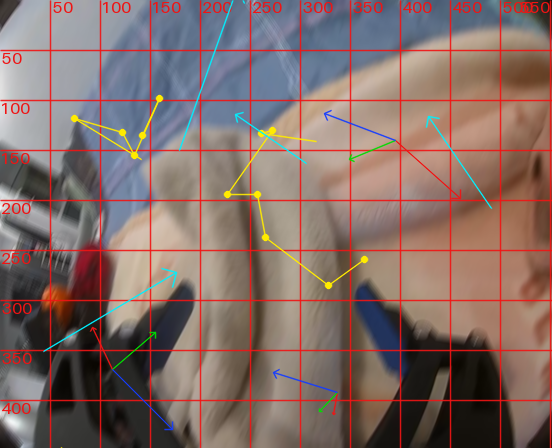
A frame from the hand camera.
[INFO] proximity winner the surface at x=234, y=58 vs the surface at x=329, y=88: surface at x=329, y=88
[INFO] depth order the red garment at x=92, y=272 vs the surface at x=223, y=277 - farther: red garment at x=92, y=272
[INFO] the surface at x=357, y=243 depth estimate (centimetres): 17.0
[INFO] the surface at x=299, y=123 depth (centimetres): 25.0
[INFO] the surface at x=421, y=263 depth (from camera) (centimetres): 13.4
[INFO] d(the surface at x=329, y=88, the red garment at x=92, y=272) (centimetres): 70.5
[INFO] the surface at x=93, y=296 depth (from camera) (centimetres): 46.0
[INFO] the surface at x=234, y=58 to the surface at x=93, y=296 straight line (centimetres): 74.3
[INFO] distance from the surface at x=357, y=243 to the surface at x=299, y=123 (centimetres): 16.2
